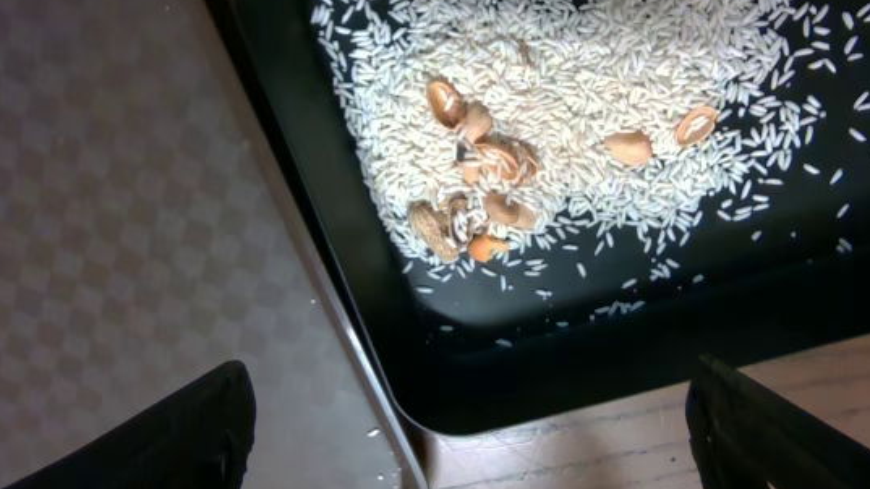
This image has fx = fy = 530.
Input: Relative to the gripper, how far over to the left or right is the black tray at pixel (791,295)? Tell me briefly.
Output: I'd say 13.1 cm right.
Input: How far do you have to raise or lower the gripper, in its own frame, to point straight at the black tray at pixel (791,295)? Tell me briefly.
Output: Shift 4.5 cm down.
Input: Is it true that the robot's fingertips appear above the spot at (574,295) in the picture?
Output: No.
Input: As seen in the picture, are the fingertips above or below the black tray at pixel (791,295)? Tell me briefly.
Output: In the picture, the fingertips are below the black tray at pixel (791,295).
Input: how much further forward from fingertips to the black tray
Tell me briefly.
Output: 10.4 cm forward.
